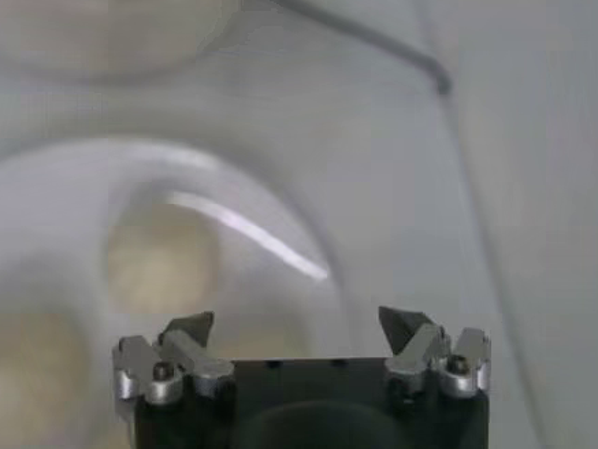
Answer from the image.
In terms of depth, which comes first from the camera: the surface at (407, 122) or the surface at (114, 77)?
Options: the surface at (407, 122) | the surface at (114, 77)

the surface at (114, 77)

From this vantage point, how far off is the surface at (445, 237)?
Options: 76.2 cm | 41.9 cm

41.9 cm

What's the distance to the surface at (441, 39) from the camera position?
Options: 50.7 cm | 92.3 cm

50.7 cm

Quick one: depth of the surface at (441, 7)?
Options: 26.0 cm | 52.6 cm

52.6 cm

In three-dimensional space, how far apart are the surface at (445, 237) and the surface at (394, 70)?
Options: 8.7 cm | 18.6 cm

18.6 cm

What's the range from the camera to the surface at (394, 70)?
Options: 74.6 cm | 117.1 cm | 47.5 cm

47.5 cm

